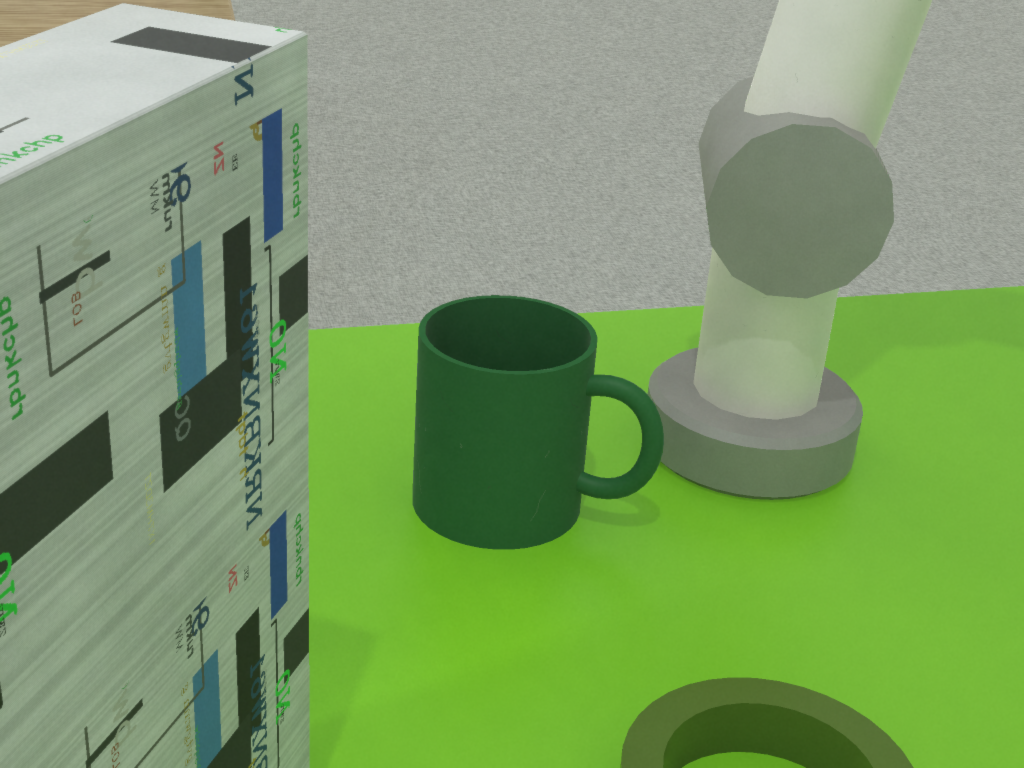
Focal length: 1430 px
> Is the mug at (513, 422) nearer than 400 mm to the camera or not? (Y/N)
N.
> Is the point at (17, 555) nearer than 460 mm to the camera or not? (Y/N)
Y.
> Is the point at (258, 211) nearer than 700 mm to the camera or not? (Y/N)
Y.
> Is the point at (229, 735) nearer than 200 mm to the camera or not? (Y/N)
N.
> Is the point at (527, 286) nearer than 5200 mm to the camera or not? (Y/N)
Y.
